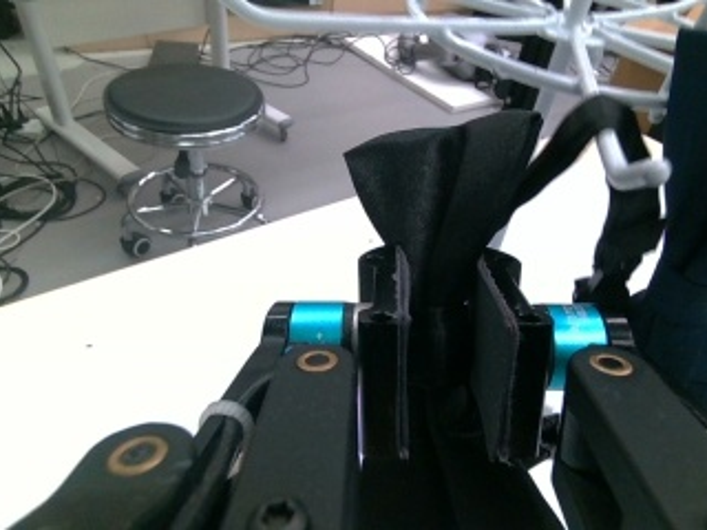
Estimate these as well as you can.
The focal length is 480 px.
Prompt: Please report the distance between the lens and the spot at pixel [74, 191].
Response: Approx. 140.3 cm.

Prompt: Which of these is closer to the viewer: the spot at pixel [32, 431] or the black strap? (Use "None" if it's out of view.)
Response: The black strap.

